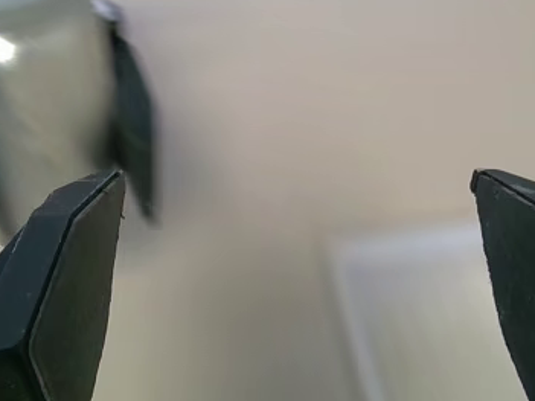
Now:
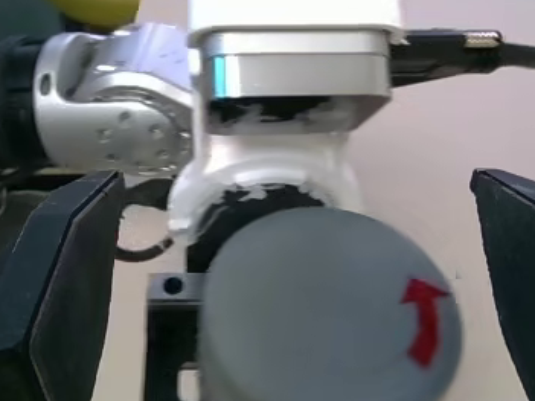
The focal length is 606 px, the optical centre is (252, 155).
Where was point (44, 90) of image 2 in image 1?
out of view
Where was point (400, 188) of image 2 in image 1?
[198, 32]
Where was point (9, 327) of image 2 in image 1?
on the gripper
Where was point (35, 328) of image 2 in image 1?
on the gripper
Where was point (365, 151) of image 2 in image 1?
[163, 12]
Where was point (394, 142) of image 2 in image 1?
out of view
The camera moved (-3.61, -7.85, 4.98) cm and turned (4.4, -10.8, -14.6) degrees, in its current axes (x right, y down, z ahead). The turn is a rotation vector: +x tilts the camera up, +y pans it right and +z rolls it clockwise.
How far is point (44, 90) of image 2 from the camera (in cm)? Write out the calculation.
Match in image 1: out of view, so can't triangulate
Estimated depth: about 23.0 cm
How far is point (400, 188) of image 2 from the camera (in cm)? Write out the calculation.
Match in image 1: (198, 32)
Lens distortion: small
With the camera's turn undone = (198, 32) rotated by (-4.4, 10.8, 14.6) degrees = (338, 84)
Disparity in y = 84 - 188 = -104 px
Pixels from centre = 84 - 155 = -71 px
Depth = (focal length * move down - pixels from centre * move ahead) / disparity = (606 * (-7.85) - (-71) * 4.98) / (-104) = (-4757.1 - (-353.58)) / (-104) = -4403.52 / (-104) = 42.3 cm
